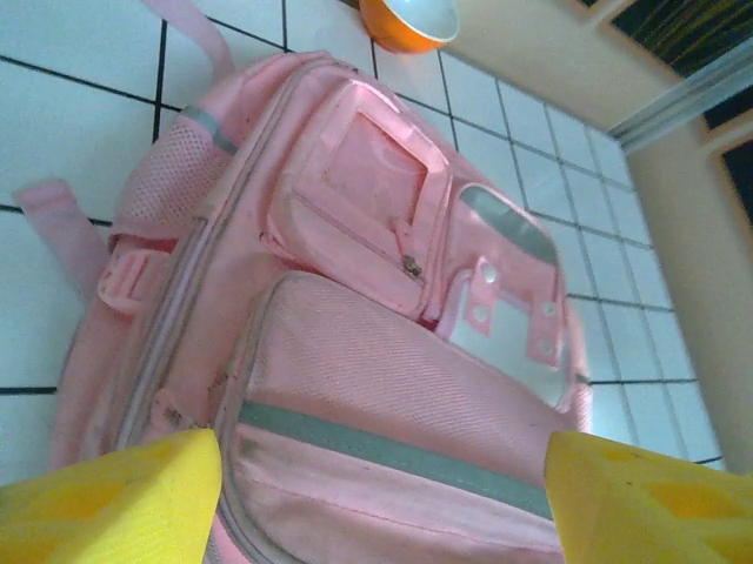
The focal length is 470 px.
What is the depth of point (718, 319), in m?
0.667
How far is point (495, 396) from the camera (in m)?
0.272
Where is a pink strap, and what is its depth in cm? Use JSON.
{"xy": [48, 205], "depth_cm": 26.8}
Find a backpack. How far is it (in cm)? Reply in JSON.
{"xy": [314, 288], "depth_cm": 23.4}
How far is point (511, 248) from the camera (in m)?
0.371
